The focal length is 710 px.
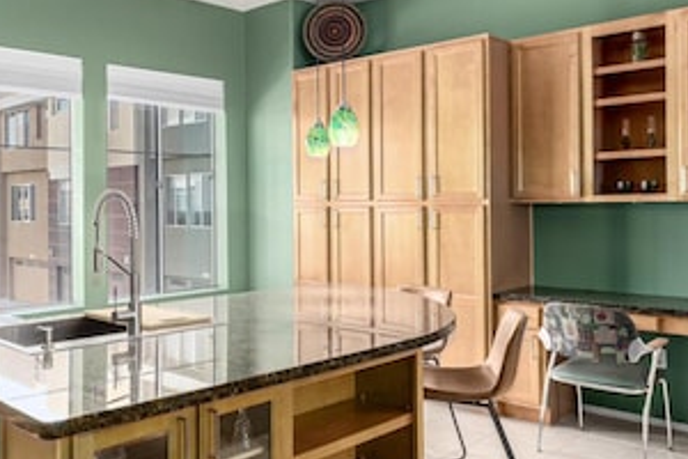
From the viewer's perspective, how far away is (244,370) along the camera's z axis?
190cm

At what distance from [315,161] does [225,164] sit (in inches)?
32.5

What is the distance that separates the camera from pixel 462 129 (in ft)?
15.4

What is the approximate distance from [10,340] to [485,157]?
3163mm

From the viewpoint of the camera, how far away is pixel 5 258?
4230mm

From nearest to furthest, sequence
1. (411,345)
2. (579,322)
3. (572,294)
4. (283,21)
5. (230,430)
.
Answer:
(230,430) < (411,345) < (579,322) < (572,294) < (283,21)

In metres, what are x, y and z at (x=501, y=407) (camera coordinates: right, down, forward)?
(0.96, 1.14, 4.82)

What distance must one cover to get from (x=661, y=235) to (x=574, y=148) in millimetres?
729

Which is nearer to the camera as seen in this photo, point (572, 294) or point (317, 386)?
point (317, 386)

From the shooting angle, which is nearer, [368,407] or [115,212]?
[368,407]

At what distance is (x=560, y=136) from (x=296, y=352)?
3.07 meters

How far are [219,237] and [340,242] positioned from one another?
1115 mm

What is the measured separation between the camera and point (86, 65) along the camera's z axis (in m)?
4.57

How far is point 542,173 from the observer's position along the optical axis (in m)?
4.75

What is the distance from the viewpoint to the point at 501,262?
4.74 meters

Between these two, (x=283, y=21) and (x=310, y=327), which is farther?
(x=283, y=21)

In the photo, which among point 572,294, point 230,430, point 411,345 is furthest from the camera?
point 572,294

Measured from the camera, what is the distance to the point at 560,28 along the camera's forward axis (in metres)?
4.91

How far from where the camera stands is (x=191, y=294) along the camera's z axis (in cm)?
552

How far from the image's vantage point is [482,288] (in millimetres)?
4630

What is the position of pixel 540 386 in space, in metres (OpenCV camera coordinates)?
(1.13, 0.94, 4.55)

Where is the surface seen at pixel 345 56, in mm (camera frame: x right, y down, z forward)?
(-20, -1335, 5524)

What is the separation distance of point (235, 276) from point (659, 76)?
328 centimetres
